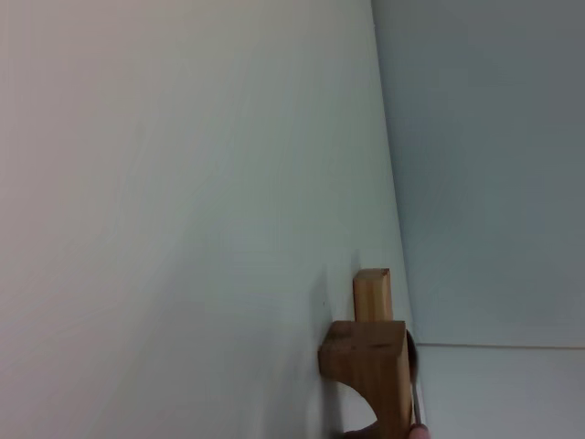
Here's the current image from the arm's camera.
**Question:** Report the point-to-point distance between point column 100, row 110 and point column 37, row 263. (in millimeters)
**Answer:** ~26 mm

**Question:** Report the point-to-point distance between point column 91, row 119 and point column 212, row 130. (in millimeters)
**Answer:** ~42 mm

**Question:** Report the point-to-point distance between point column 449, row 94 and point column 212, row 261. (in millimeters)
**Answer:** ~388 mm

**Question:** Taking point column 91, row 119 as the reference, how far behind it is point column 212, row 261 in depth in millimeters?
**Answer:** ~37 mm

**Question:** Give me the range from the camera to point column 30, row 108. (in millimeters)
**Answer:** ~68 mm

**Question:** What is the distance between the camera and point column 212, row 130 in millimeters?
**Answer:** ~120 mm

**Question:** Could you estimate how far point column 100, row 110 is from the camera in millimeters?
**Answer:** ~82 mm

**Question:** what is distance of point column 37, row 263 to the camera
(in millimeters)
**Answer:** ~68 mm

